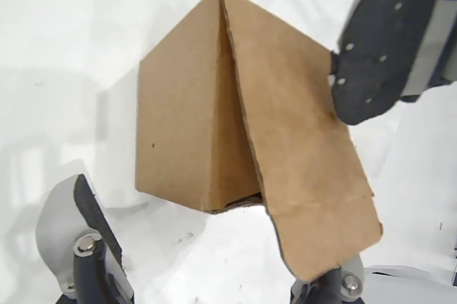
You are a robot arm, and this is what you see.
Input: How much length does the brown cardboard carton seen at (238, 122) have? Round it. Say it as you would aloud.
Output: fourteen centimetres
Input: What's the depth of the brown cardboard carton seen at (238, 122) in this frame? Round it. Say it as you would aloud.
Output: seven centimetres
